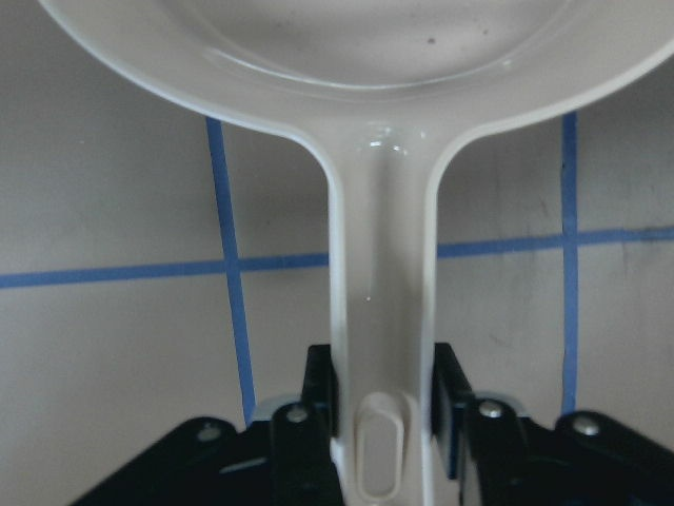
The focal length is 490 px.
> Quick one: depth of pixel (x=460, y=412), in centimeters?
~11.6 centimeters
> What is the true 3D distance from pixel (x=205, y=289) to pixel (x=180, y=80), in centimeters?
~22.0 centimeters
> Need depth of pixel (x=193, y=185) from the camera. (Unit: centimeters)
~33.5 centimeters
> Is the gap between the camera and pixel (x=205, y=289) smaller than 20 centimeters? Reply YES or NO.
NO
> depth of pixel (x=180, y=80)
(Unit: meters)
~0.150 meters
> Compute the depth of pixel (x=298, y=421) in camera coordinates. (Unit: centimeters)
~10.8 centimeters
